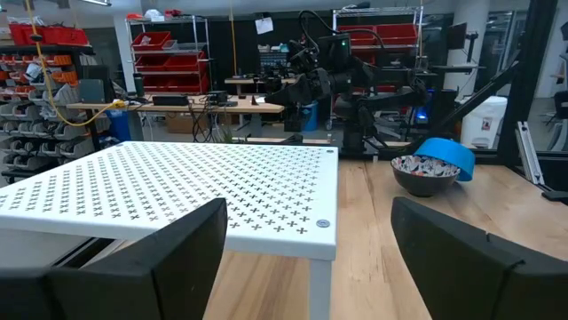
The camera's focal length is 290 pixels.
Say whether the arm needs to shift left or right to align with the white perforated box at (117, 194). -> Left, no doubt.
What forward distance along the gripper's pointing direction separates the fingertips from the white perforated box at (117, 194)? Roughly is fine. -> Approx. 13 cm.
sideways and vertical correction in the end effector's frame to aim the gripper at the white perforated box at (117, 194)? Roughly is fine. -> It's 16 cm to the left and 6 cm down.
